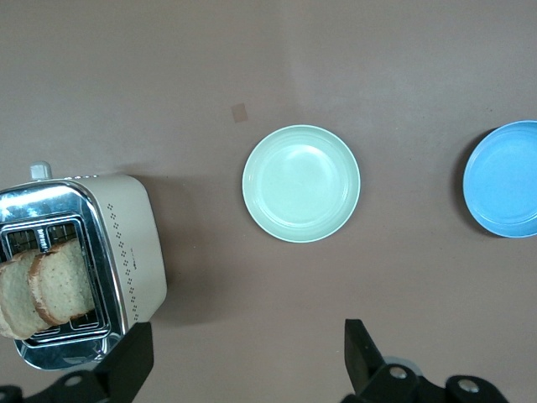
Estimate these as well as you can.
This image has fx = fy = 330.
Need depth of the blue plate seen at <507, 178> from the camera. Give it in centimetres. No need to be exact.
I'd estimate 56 centimetres.

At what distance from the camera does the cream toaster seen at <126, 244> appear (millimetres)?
I'd say 453 millimetres.

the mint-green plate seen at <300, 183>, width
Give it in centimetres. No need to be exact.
20 centimetres wide.

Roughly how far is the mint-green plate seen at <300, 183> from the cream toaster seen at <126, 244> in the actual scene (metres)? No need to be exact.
Around 0.29 metres.

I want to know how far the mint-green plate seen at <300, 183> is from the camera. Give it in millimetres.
564 millimetres or so.

